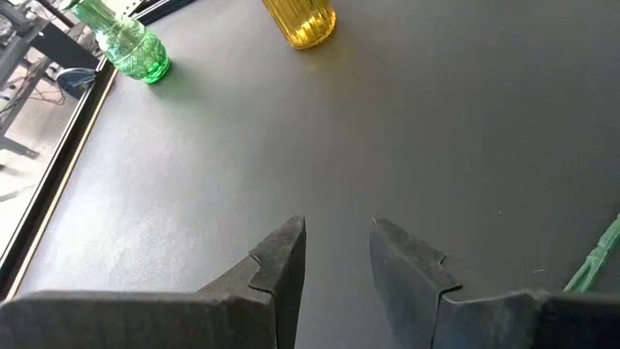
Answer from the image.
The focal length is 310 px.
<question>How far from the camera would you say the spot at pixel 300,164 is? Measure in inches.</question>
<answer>Maybe 11.0 in.</answer>
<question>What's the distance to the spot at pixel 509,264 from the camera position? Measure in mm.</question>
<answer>The spot at pixel 509,264 sits about 176 mm away.</answer>
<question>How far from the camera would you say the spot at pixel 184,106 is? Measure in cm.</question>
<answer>It's about 41.8 cm away.</answer>
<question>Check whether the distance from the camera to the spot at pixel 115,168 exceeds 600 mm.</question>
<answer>no</answer>
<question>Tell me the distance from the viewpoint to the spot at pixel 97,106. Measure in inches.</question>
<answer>Close to 21.7 in.</answer>
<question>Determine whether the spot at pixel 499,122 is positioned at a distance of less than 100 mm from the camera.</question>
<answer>no</answer>
